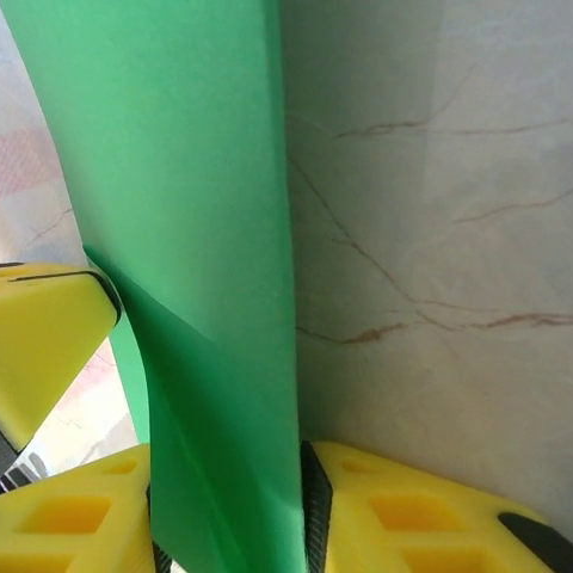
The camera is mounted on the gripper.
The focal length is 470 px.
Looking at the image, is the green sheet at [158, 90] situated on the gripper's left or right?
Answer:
left
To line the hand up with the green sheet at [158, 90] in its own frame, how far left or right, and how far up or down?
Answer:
left: 14 mm; up: 68 mm
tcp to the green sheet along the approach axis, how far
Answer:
18 mm
